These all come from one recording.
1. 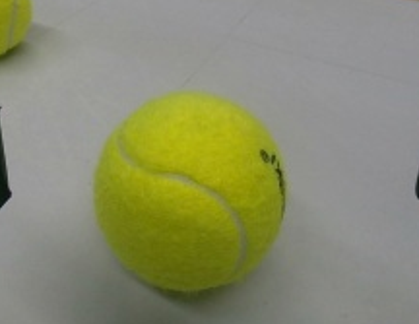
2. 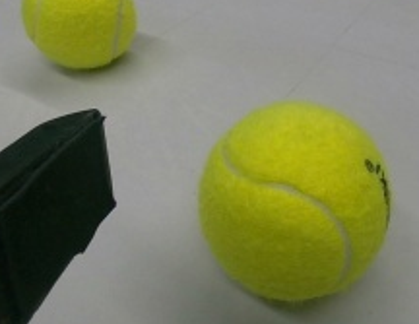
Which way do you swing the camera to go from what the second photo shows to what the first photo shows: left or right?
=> right
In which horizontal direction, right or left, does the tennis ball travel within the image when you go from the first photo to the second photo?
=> right
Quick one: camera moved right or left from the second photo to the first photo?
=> right
